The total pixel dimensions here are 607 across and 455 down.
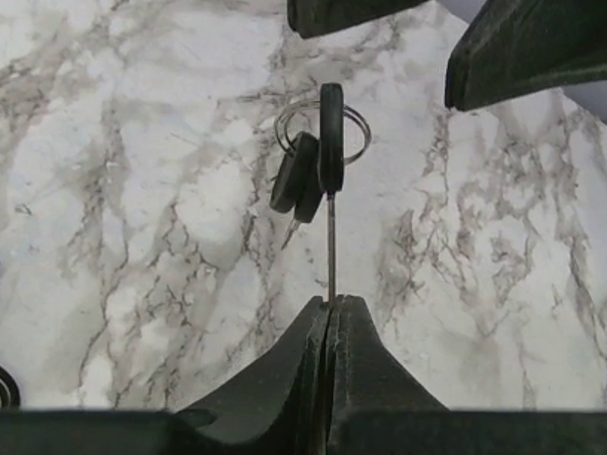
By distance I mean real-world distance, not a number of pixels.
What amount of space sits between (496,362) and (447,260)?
0.273 feet

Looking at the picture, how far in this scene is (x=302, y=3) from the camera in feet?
0.478

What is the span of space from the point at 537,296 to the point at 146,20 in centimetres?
37.0

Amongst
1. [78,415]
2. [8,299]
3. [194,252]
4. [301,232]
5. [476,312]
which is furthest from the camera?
[476,312]

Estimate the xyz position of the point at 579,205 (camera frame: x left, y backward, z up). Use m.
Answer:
(-0.270, -0.547, 0.021)

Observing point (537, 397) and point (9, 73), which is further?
point (537, 397)

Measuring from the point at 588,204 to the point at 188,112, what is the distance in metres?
0.394

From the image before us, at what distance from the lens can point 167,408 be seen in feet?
1.007

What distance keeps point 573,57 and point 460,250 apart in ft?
1.099

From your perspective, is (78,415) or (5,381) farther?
(5,381)

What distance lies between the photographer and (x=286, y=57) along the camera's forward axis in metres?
0.481

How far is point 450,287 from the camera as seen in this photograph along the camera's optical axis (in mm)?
426

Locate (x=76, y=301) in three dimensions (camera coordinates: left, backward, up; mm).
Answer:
(118, -317, -39)

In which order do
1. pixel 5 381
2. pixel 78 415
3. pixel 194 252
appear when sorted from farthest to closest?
pixel 194 252 > pixel 5 381 > pixel 78 415

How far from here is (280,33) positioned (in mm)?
494

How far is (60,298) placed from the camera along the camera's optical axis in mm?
314

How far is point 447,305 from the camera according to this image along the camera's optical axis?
416 mm

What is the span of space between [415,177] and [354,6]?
1.066 ft

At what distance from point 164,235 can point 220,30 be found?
19.5 centimetres

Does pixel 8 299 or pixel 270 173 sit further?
pixel 270 173

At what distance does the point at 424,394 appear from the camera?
84 millimetres

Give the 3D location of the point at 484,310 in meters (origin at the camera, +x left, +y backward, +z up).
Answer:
(-0.136, -0.428, -0.062)

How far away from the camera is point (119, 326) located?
319mm
